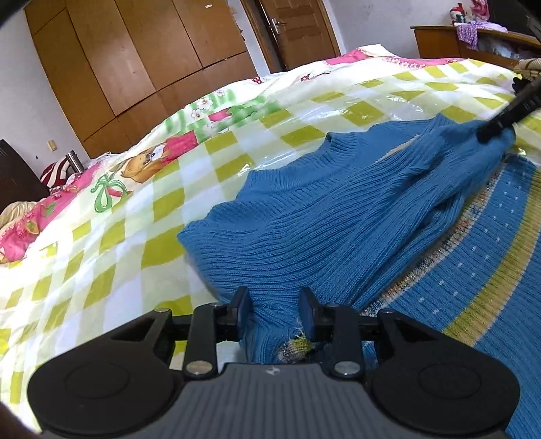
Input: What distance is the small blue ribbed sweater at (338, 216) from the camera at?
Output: approx. 0.185 m
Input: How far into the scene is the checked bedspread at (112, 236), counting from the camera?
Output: approx. 0.343 m
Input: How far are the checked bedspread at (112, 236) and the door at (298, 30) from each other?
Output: approx. 2.734 m
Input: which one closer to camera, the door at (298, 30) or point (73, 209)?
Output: point (73, 209)
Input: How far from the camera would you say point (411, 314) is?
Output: approx. 0.128 m
